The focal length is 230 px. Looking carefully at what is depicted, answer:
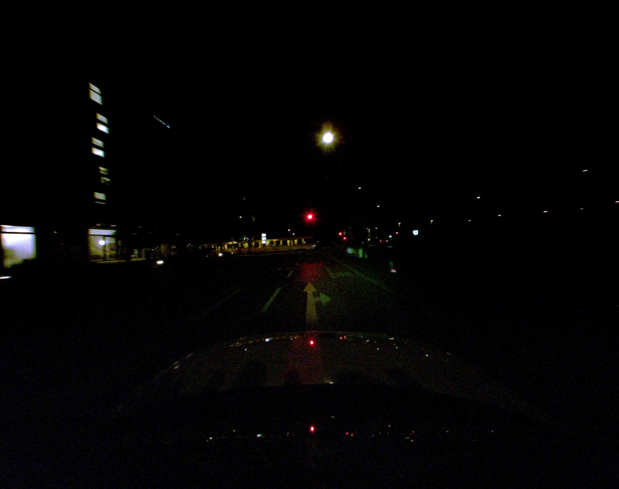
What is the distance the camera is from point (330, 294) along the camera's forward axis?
23.2ft

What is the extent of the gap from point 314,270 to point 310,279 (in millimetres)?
3756

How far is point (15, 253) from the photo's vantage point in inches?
727

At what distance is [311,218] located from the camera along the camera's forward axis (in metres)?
37.0

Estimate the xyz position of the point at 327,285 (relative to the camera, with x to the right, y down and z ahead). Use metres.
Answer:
(0.49, 1.55, 8.52)

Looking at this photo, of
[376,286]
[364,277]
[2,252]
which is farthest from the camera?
[2,252]

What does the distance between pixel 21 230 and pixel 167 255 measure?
1149cm

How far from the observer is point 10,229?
2043cm

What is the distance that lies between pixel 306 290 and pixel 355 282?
2309mm

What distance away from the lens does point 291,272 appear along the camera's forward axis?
13.0m

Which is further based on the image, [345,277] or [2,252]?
[2,252]

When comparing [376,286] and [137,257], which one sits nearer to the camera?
[376,286]

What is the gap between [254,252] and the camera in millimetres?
56268

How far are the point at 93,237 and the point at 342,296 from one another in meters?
29.4

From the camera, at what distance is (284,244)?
55.7 metres

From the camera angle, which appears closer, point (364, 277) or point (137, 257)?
point (364, 277)

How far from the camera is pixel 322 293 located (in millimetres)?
7207

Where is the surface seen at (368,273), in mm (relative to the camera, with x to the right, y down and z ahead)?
(2517, 1387, 10597)

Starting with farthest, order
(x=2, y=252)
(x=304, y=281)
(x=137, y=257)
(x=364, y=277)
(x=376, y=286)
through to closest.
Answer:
1. (x=137, y=257)
2. (x=2, y=252)
3. (x=364, y=277)
4. (x=304, y=281)
5. (x=376, y=286)

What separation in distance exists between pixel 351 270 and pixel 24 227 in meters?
28.5

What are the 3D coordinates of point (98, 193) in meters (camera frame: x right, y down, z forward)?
(-22.85, -5.18, 24.62)

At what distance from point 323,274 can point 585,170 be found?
52.9 m

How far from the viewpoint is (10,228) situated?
66.9 feet
